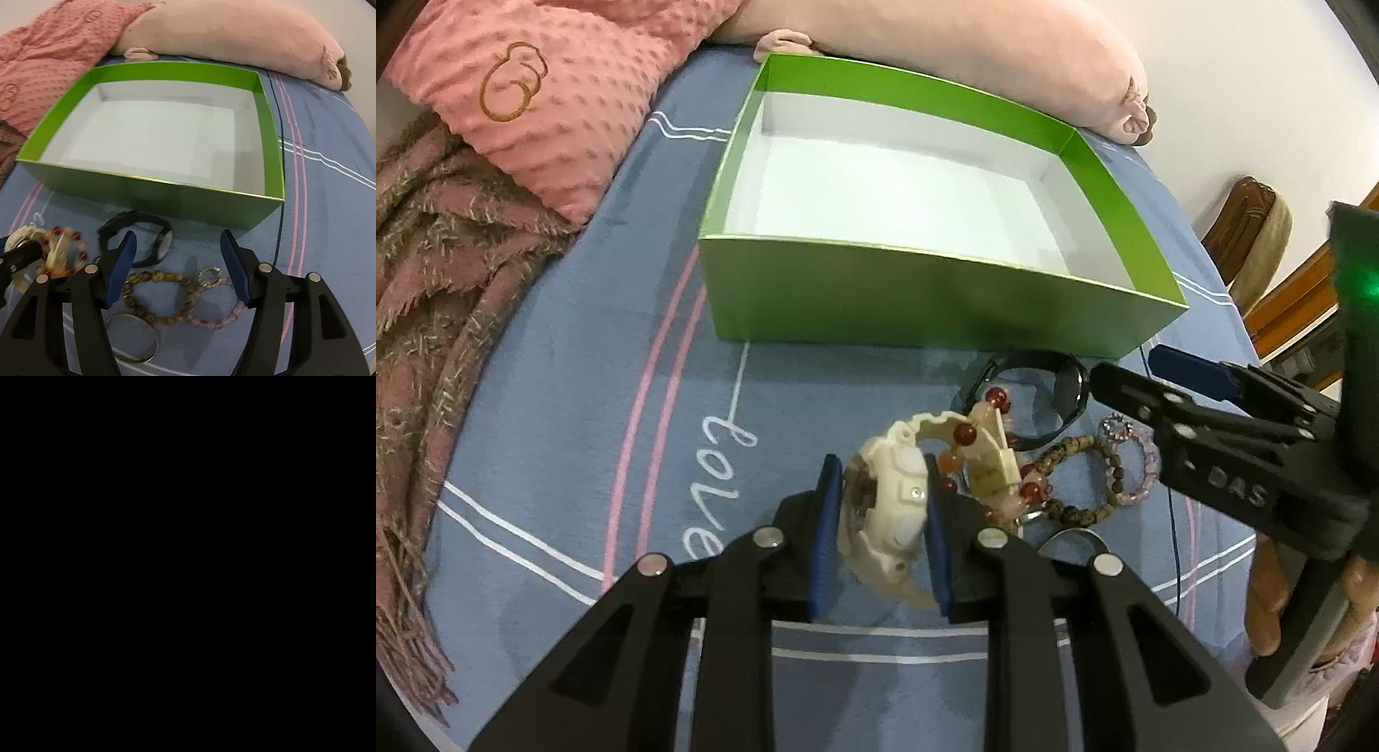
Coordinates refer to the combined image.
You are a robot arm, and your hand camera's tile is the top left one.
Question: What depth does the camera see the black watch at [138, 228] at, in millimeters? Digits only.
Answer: 176

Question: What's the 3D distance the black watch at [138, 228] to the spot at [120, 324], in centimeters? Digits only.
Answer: 10.6

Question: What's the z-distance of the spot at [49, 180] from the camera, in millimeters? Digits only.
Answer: 166

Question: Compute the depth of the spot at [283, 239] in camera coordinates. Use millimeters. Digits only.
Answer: 170

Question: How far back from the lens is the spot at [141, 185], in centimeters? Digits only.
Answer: 12.9

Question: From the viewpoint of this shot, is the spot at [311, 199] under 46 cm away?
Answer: Yes

